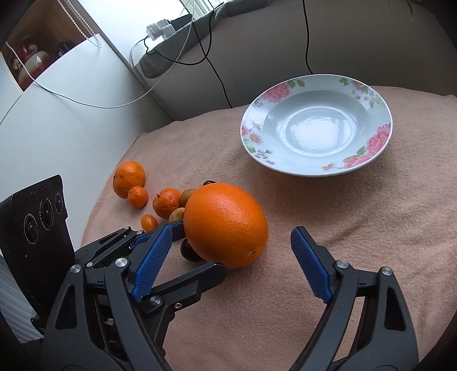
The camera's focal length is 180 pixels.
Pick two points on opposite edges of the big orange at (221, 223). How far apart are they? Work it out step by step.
Real size ≈ 6.7 cm
Edge pixels: (183, 210), (267, 239)
Apparent size = √((267 − 183)² + (239 − 210)²) = 89 px
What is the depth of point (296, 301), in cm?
10.1
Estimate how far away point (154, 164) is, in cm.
32.3
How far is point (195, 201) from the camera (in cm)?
12.8
